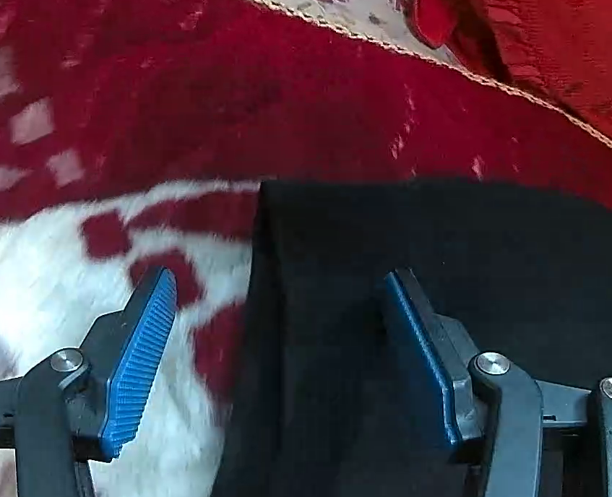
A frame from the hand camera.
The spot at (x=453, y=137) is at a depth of 18 centimetres.
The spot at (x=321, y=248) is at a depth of 13 centimetres.
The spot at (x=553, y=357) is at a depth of 14 centimetres.
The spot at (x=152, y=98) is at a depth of 16 centimetres.
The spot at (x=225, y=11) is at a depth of 17 centimetres.
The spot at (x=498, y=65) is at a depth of 23 centimetres.
